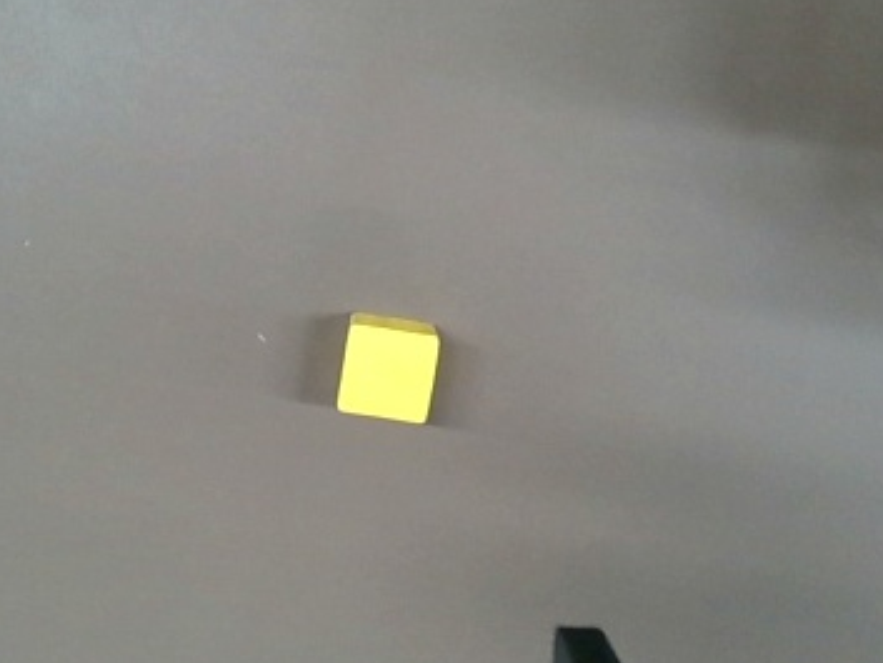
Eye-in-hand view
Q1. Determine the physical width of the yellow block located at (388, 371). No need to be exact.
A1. 5 centimeters.

